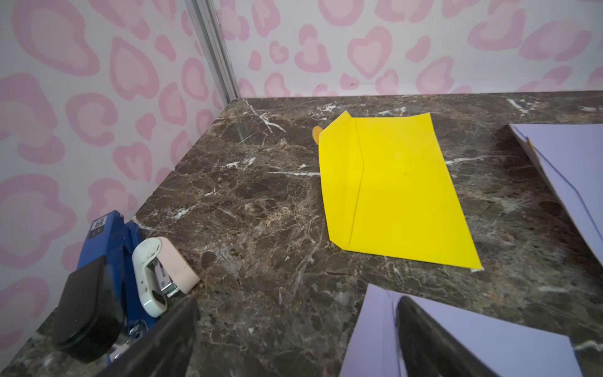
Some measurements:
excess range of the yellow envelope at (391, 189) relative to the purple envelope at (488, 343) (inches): 3.5
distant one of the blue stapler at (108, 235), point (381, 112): point (381, 112)
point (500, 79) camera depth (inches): 13.3
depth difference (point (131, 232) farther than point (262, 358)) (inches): 3.2
